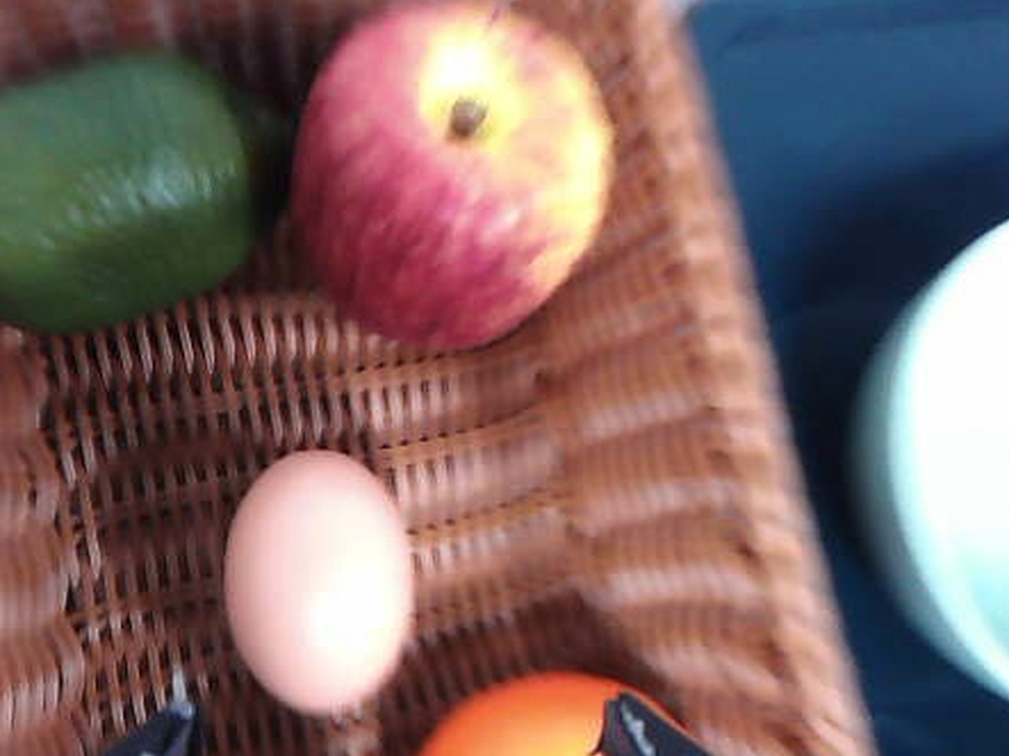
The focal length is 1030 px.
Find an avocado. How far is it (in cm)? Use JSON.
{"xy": [112, 185], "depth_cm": 21.7}
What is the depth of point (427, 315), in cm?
23.0
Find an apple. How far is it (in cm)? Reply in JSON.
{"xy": [452, 174], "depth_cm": 20.9}
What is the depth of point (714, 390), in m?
0.236
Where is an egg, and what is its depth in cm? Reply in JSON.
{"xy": [320, 561], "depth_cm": 22.7}
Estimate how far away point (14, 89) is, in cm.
21.8
